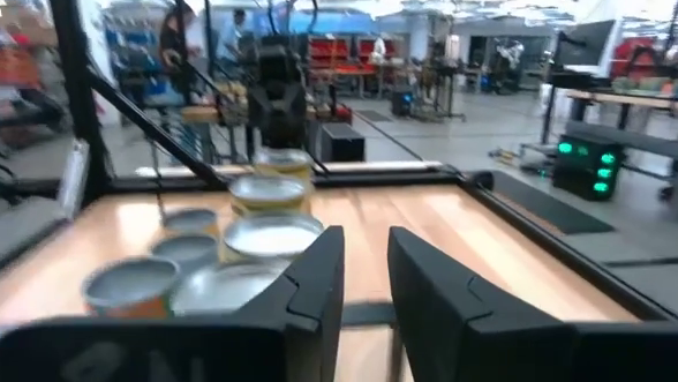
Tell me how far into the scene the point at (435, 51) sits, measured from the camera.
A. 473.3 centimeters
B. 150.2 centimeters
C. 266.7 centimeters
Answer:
A. 473.3 centimeters
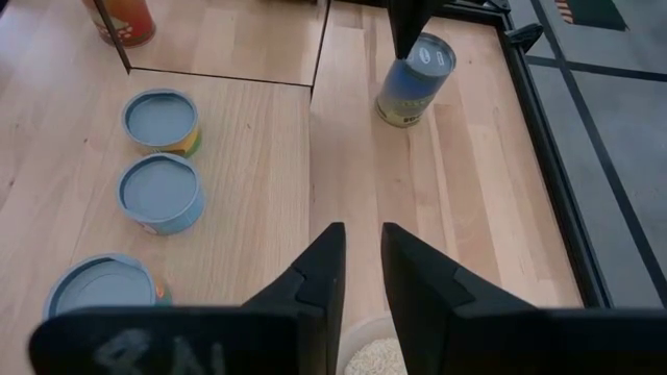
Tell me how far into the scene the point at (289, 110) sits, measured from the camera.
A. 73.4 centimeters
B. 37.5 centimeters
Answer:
B. 37.5 centimeters
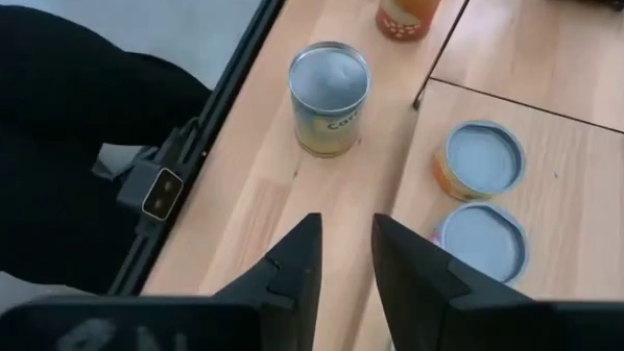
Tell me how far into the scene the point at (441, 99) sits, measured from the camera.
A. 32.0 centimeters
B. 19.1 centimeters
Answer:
A. 32.0 centimeters
